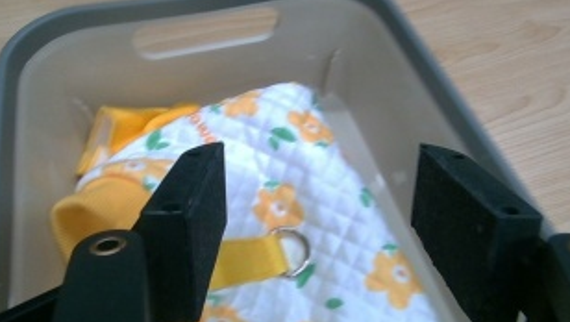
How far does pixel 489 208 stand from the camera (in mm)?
73

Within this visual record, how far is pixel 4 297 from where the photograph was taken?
126 millimetres

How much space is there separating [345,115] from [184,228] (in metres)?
0.22

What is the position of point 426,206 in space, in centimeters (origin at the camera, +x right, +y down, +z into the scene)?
(3.3, 1.1, 9.5)

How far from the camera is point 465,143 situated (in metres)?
0.18

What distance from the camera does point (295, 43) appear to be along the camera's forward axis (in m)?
0.25

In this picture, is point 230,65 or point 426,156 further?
point 230,65

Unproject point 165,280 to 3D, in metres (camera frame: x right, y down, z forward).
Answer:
(-0.022, 0.022, 0.074)

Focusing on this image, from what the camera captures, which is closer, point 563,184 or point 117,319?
point 117,319

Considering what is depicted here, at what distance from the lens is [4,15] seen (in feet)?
1.03

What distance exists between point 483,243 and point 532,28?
35.4 cm

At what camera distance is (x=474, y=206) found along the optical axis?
0.252ft

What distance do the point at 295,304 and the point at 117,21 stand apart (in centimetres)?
16.6

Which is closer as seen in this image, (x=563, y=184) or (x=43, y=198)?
(x=43, y=198)

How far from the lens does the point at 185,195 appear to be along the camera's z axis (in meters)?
0.08

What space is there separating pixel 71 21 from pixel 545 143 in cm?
30.7

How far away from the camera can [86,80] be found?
8.57 inches

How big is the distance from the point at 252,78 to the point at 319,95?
0.05 m

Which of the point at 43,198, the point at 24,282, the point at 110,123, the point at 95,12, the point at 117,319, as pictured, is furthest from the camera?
the point at 110,123

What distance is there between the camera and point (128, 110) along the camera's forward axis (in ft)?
0.78

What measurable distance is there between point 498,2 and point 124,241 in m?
0.40

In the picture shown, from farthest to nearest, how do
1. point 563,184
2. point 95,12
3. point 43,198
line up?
point 563,184 → point 95,12 → point 43,198

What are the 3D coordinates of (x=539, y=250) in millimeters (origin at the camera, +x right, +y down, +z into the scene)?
(44, 16, 70)
